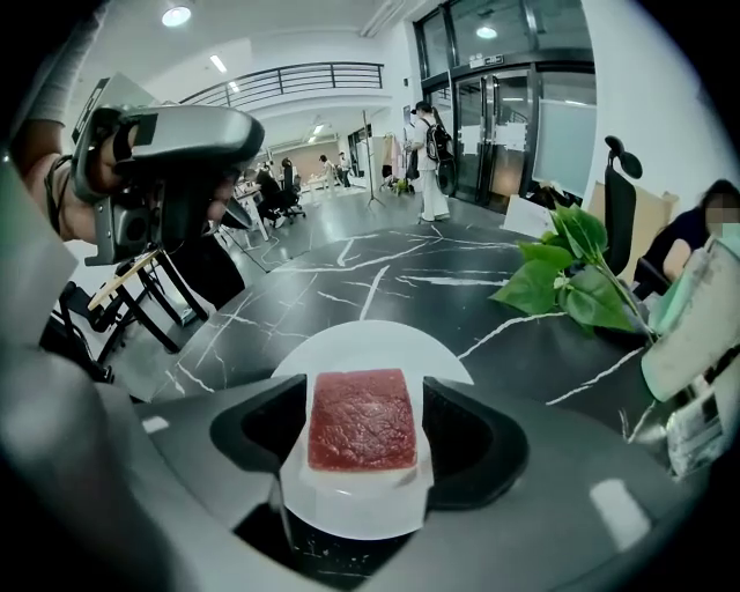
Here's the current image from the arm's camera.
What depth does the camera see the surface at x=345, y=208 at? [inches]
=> 137.6
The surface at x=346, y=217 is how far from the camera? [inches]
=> 117.6
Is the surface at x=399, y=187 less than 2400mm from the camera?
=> no
